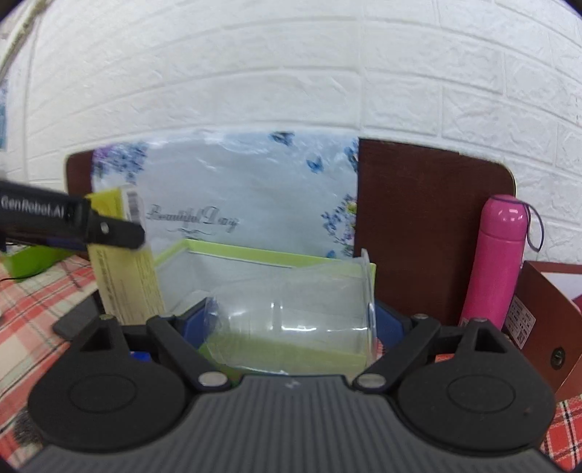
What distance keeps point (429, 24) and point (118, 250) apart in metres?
0.420

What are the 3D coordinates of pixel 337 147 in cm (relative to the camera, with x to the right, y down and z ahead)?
(5.3, -10.2, 30.2)

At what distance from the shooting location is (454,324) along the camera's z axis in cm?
32.5

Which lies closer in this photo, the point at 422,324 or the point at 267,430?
the point at 267,430

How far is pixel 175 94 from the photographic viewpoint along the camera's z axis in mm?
355

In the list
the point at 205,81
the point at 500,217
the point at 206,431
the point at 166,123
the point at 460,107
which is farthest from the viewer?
the point at 166,123

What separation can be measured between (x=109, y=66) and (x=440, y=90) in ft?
1.888

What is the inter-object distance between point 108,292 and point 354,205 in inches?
10.84

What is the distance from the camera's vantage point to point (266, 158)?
0.328 m

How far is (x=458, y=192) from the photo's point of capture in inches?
10.98

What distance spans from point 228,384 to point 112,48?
609 millimetres

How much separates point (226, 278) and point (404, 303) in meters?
0.256

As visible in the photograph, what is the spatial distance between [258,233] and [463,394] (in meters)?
0.332

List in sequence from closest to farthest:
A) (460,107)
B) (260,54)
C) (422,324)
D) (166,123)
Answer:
(422,324)
(460,107)
(260,54)
(166,123)

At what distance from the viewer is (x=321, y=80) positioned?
11.85 inches

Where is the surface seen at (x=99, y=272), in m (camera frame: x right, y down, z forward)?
(-0.152, 0.029, 0.174)

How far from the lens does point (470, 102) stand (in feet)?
0.839

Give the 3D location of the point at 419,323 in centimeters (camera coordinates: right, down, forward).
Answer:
(4.4, 3.1, 8.4)

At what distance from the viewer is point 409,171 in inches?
11.39

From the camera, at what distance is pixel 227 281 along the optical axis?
39.1 cm

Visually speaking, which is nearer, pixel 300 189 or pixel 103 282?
pixel 103 282

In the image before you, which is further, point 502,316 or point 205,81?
point 205,81

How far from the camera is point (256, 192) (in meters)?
0.345
